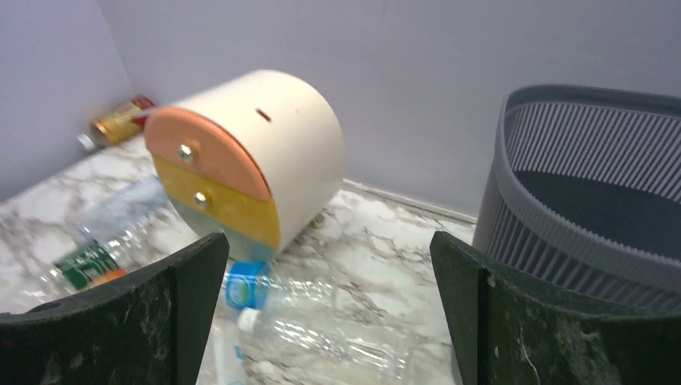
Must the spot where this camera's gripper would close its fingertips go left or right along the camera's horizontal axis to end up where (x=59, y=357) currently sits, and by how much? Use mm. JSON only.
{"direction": "left", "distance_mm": 43}

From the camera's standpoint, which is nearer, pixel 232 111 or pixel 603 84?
pixel 232 111

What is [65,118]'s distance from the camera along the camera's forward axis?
751 mm

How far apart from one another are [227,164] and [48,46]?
23.93 inches

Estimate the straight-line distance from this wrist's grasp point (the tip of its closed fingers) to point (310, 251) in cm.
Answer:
43.0

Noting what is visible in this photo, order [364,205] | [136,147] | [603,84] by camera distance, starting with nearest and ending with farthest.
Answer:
[603,84]
[364,205]
[136,147]

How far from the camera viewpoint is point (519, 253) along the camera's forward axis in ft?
0.785

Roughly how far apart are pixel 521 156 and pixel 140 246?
583 mm

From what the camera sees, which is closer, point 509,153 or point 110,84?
point 509,153

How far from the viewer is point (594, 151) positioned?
1.239 feet

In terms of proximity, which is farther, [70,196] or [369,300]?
[70,196]

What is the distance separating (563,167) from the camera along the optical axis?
0.396 metres

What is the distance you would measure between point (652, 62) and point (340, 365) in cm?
52.4

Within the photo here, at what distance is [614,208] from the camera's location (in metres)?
0.400

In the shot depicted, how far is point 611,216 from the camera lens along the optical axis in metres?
0.404

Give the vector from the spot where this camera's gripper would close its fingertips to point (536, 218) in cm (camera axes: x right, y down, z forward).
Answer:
(12.5, -0.4, 6.2)

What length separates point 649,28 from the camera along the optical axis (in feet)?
1.300

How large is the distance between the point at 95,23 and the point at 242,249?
0.660m

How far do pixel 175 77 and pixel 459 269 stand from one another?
2.751ft

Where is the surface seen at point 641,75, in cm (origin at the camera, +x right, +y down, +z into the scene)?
(36.6, -14.7, 42.2)

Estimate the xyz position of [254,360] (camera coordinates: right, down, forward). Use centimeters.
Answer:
(-11.0, 20.7, 43.1)

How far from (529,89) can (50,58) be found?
2.863 feet

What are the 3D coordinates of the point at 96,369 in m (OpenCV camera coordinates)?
(-0.050, 0.035, 0.070)

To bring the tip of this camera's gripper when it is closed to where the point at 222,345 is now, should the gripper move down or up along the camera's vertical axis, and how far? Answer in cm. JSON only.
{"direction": "down", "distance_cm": 15.1}

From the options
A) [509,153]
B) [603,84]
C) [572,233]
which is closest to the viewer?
[572,233]

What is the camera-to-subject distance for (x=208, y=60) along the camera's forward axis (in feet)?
2.326

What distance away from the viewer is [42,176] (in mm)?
737
